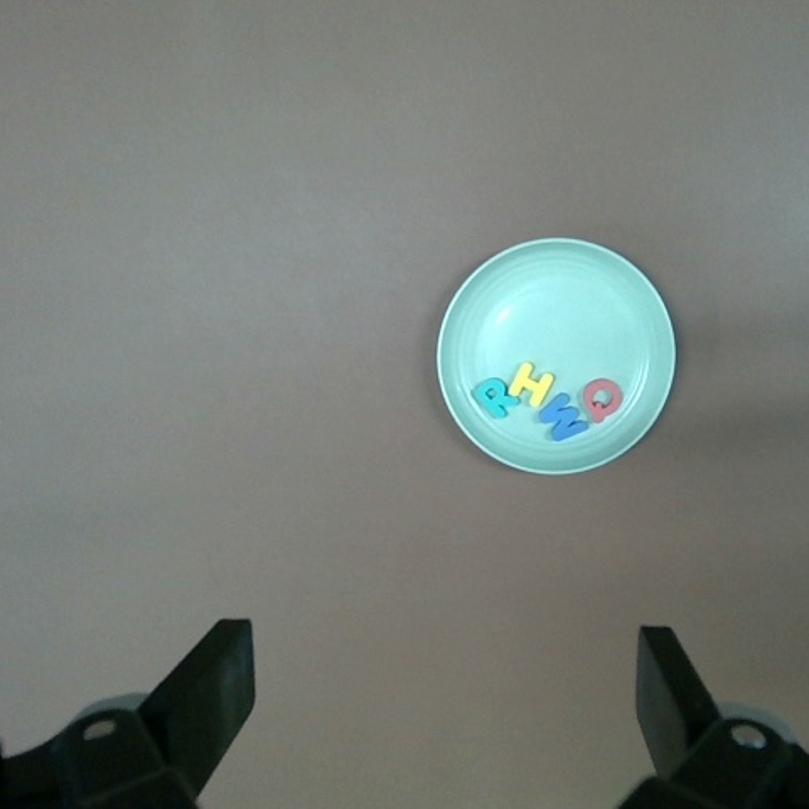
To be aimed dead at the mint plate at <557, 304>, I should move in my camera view up.
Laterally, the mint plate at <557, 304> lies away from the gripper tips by 0.070 metres to the right.
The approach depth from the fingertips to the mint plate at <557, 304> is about 0.412 metres.
